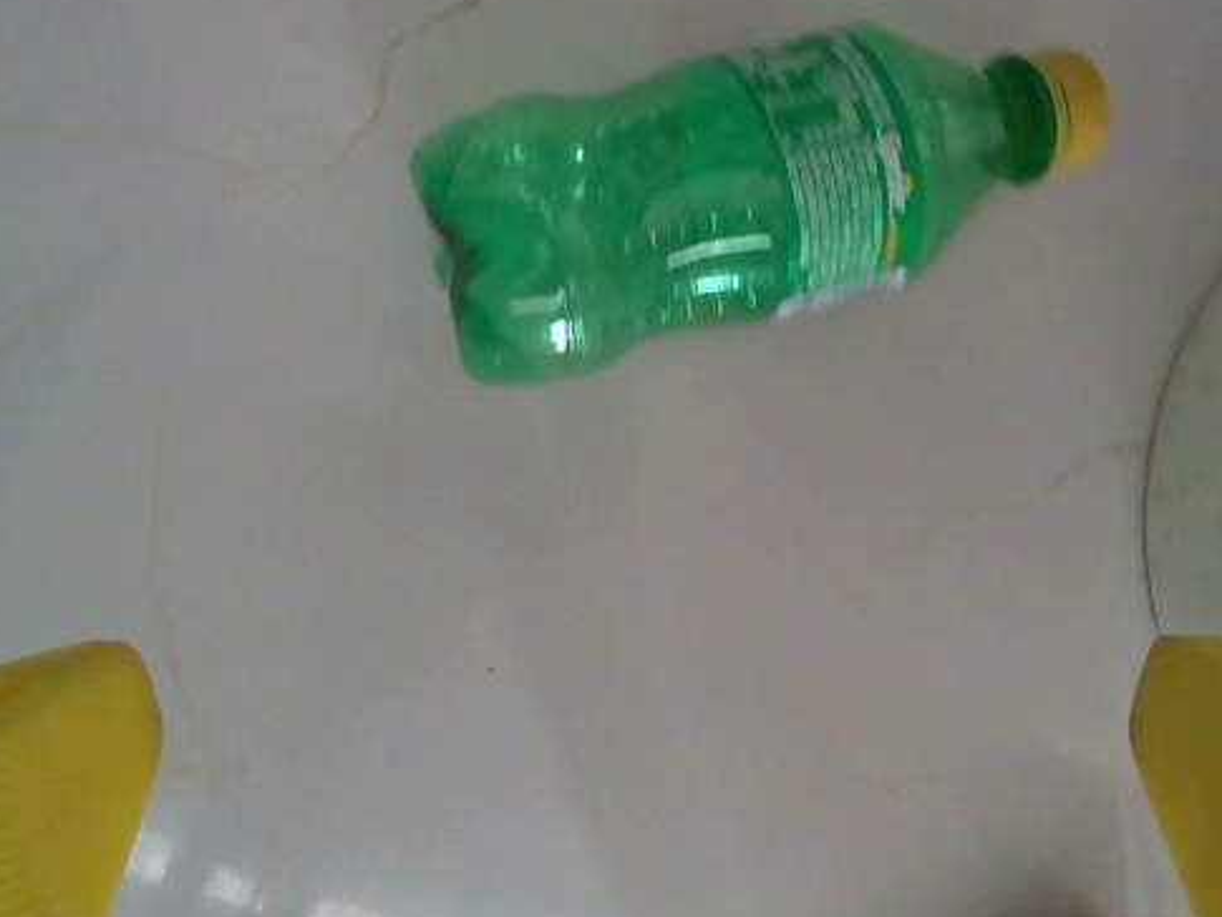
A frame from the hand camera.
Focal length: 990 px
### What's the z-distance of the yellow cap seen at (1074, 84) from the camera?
22.7 cm or so.

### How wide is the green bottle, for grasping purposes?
Somewhere near 5.5 cm.

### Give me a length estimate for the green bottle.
close to 15.6 cm

